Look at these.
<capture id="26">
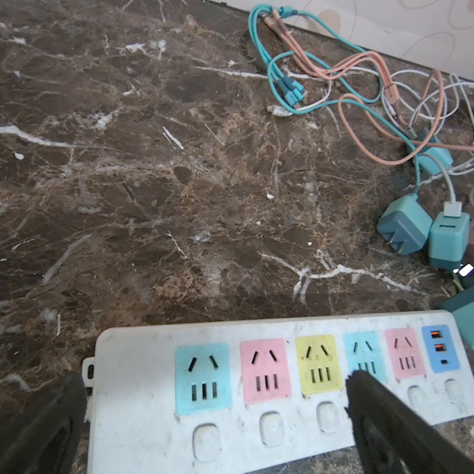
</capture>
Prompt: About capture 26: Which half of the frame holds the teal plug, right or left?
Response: right

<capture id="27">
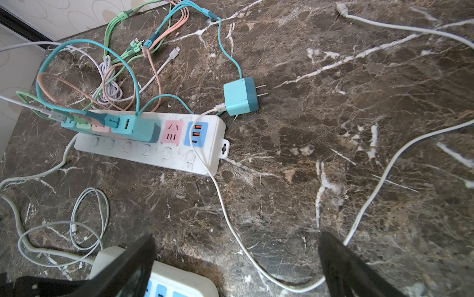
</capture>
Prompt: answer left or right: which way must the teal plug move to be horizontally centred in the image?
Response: right

